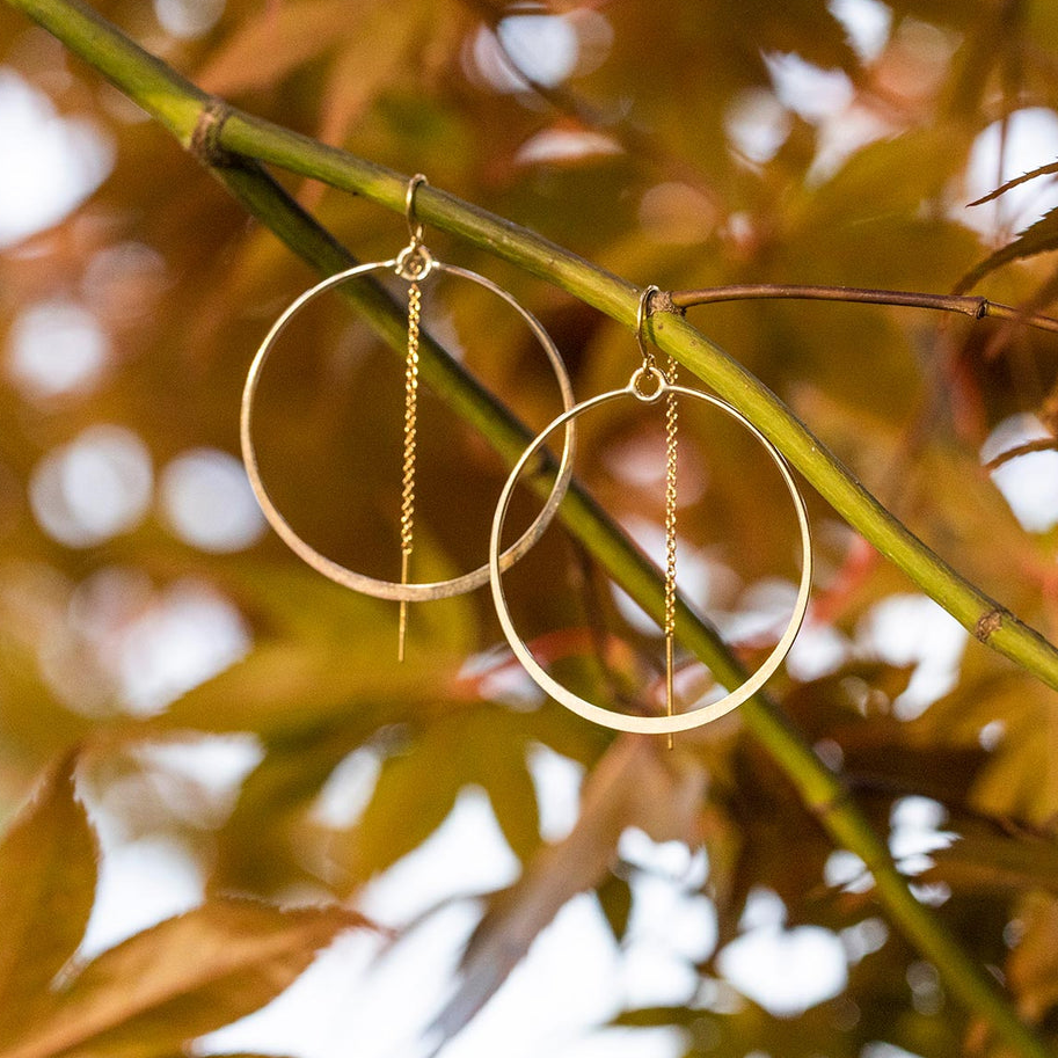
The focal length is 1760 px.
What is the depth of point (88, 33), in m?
0.193
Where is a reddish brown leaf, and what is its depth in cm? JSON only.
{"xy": [575, 865], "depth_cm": 22.8}
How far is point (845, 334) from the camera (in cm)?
29.6
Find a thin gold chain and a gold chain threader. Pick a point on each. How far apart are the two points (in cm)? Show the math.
Thin gold chain: at (670, 535), depth ≈ 18.1 cm
Gold chain threader: at (413, 276), depth ≈ 19.6 cm
Offset across the image ≈ 3.9 cm
Depth offset = 19.6 − 18.1 = 1.5 cm
Total distance = √(offset across the image² + depth offset²) = √(3.9² + 1.5²) = 4.2 cm
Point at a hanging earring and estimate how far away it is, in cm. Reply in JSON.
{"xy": [414, 277], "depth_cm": 19.6}
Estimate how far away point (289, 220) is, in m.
0.194
